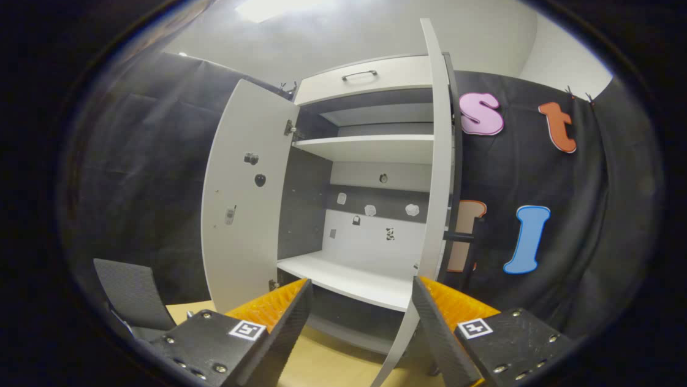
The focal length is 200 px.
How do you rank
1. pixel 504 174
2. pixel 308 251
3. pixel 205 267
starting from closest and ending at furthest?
pixel 205 267 → pixel 504 174 → pixel 308 251

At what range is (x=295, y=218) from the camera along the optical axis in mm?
670

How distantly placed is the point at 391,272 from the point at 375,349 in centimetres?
32.4

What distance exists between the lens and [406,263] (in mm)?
626

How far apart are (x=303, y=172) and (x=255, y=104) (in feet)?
1.035

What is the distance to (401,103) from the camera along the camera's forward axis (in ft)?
1.700

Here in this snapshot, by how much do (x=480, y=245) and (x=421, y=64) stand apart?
0.708 meters

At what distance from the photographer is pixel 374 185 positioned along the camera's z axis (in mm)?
707

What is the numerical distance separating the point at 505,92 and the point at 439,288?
90.6 cm

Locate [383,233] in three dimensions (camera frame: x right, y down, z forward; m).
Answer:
(0.144, 0.162, 0.677)

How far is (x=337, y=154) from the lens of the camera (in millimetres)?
692

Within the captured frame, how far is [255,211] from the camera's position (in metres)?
0.520

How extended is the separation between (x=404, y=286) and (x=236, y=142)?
2.194 feet

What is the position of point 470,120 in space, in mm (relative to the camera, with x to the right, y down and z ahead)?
(472, -322, 585)

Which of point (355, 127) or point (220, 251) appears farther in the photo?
point (355, 127)

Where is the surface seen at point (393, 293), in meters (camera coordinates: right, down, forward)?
(0.130, 0.309, 0.459)

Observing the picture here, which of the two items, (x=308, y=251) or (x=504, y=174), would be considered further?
(x=308, y=251)

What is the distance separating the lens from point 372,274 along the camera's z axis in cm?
60.3

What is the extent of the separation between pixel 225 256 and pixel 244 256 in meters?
0.061

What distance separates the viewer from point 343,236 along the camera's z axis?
759mm

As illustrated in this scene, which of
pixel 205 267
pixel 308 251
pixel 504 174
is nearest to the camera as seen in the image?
pixel 205 267

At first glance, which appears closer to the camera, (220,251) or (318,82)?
(220,251)

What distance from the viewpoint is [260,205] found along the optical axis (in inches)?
21.04
